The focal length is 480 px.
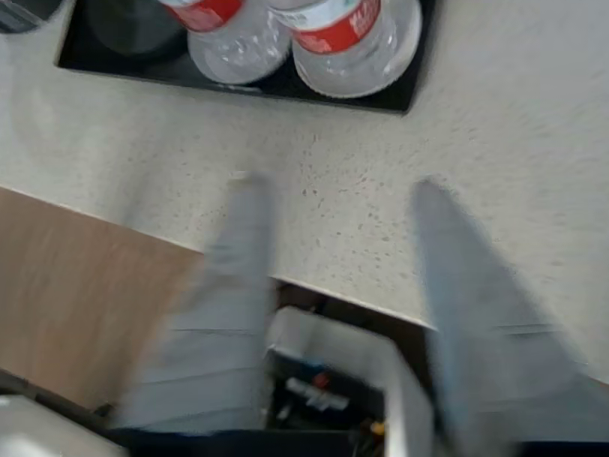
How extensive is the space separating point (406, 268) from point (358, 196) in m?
0.063

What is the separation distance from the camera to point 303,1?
0.288 meters

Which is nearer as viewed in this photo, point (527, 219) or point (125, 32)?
point (527, 219)

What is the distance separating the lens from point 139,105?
0.427 meters

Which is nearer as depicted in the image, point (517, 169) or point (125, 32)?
point (517, 169)

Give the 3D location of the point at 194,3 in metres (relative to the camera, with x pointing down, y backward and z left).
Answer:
(-0.159, -0.338, 0.078)

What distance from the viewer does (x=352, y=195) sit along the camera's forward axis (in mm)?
363

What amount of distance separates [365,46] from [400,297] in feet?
0.595

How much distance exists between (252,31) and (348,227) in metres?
0.169

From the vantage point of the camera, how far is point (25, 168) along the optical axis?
1.541 ft

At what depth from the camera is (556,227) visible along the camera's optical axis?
0.317 m

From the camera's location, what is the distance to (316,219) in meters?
0.370

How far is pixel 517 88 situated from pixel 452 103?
0.045m

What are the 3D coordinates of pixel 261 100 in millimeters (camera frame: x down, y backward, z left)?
(-104, -389, 35)

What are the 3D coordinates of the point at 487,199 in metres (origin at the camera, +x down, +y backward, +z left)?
(-0.020, -0.334, -0.126)

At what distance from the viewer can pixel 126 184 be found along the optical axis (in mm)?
424

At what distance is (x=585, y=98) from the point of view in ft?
1.053

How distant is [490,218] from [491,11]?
0.497 ft

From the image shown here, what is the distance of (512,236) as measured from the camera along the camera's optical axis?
1.070ft

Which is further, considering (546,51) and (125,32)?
(125,32)

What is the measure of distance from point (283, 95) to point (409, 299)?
0.185 m
